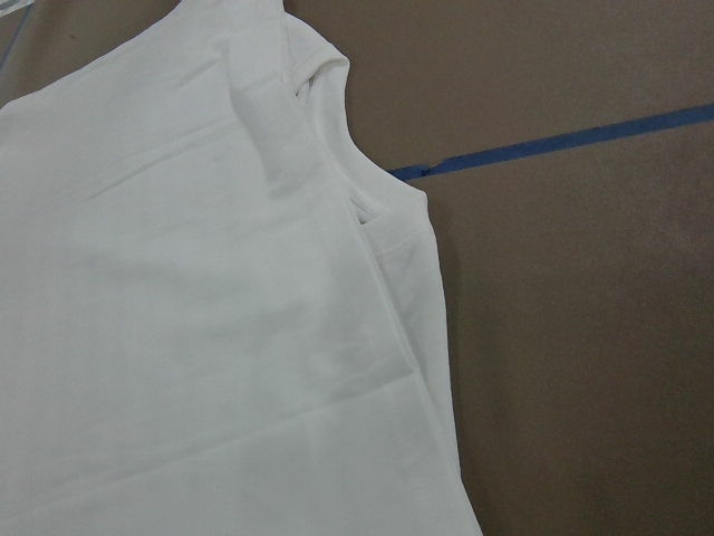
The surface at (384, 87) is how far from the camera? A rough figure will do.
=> 0.35 metres
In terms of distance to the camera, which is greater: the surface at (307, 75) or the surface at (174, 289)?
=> the surface at (307, 75)
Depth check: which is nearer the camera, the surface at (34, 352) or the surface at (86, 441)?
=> the surface at (86, 441)
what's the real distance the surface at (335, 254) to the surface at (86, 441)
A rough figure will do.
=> 0.18 metres
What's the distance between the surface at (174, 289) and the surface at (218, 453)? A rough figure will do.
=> 0.11 metres
